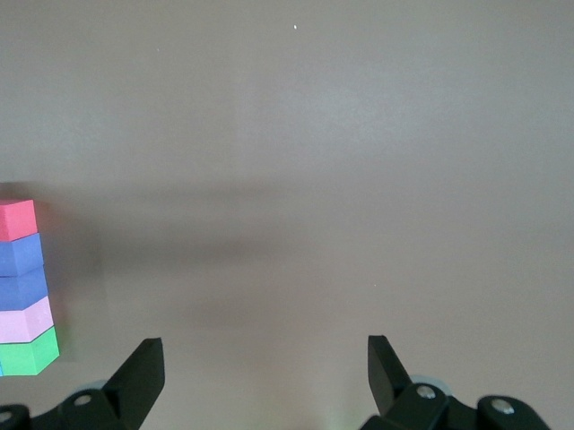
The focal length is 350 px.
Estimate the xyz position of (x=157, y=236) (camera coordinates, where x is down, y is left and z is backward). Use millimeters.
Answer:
(36, 233, -613)

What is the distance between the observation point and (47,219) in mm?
610

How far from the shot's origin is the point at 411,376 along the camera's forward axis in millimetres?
659

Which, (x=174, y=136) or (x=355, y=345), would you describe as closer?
(x=174, y=136)

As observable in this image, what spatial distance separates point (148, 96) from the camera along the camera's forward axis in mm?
566

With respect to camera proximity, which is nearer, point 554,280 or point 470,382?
point 554,280

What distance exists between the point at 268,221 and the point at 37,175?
40.8 centimetres

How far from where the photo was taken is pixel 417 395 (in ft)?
0.339

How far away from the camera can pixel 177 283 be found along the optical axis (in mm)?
630

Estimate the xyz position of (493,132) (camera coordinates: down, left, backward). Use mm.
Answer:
(-139, -337, -567)

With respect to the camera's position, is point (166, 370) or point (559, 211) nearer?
point (559, 211)

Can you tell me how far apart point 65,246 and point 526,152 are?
81.5 cm

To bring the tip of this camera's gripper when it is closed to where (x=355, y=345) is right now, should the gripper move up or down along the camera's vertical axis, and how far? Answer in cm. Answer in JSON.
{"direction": "down", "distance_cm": 18.2}

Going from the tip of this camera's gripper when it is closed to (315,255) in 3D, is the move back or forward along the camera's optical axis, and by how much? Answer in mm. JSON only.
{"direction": "forward", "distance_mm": 451}

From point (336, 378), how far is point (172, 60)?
0.636 meters

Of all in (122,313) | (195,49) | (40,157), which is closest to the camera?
(195,49)

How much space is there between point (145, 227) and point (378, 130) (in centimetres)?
43.3

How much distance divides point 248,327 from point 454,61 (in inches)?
22.57

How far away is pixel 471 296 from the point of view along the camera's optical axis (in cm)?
62.4

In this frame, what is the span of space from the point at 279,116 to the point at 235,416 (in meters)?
0.579

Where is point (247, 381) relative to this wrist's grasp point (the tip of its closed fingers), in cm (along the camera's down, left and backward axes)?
(25.9, 7.0, -50.3)

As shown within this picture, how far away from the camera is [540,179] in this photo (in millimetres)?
580

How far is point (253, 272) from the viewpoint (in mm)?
623

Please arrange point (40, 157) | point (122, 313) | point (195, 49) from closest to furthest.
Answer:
point (195, 49), point (40, 157), point (122, 313)

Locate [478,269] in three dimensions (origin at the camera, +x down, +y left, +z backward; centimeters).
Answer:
(9.4, -33.7, -61.4)

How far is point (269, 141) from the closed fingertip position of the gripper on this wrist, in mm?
453

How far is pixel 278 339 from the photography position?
0.648 m
